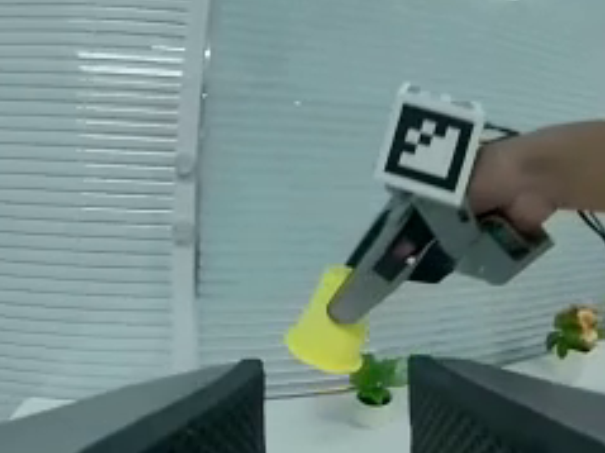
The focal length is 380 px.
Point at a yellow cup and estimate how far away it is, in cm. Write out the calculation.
Pixel: (325, 325)
Endpoints: (307, 304), (365, 340)
Apparent span = √((365 - 307)² + (340 - 304)²) = 68 px
True span ≈ 5.8 cm
Depth = focal length × true span / apparent span = 380 × 5.8 / 68 = 32.4 cm
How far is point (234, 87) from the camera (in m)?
0.57
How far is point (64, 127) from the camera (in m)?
0.50
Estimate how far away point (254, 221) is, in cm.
57.2
